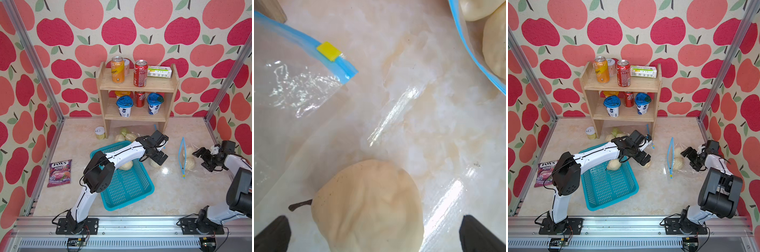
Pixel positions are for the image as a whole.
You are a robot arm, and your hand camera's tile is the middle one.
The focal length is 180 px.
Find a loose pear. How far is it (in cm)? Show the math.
Pixel: (367, 231)
Opposite edges: (328, 244), (419, 192)
Apparent size = sqrt((419 - 328)^2 + (244 - 192)^2) = 105 px
Real size: about 7.2 cm
Depth = focal length * real size / apparent size = 180 * 7.2 / 105 = 12.3 cm
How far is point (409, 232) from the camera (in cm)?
11.6
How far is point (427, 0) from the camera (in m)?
0.20
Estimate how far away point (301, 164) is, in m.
0.17
